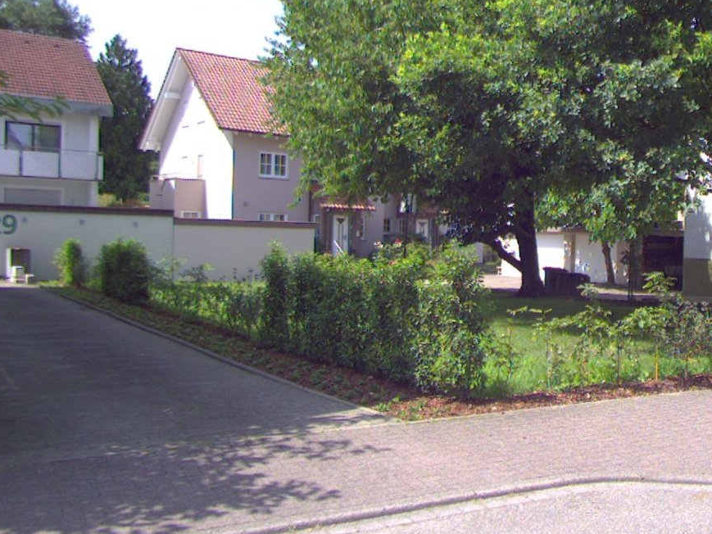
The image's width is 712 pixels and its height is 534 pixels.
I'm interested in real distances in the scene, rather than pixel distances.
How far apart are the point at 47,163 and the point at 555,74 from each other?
27762mm

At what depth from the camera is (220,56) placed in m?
43.1

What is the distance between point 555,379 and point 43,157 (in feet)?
102

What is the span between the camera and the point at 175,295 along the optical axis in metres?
15.7

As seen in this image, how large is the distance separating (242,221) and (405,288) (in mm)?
24405

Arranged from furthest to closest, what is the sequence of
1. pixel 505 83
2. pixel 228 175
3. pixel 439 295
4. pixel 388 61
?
pixel 228 175
pixel 388 61
pixel 505 83
pixel 439 295

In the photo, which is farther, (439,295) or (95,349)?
(95,349)

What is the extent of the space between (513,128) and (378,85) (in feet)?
14.1

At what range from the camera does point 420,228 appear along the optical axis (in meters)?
45.0

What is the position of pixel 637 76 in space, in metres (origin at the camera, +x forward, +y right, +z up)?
(10.70, 3.91, 2.55)

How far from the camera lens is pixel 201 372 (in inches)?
365

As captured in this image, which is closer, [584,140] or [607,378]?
[607,378]

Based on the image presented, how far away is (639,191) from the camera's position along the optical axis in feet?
37.5

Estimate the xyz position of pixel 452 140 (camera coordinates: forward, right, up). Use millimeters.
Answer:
(16775, 2043, 2545)

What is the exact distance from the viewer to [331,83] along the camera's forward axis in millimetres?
16250

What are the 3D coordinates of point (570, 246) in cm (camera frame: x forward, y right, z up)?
(3979, 1089, 101)

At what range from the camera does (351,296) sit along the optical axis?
9.25 metres

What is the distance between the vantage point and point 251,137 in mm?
39190

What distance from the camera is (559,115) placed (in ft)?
38.8

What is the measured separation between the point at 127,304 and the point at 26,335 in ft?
15.7

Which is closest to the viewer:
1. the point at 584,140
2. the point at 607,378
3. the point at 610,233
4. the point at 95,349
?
the point at 607,378

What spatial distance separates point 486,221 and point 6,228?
51.5ft

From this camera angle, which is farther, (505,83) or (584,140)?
(505,83)
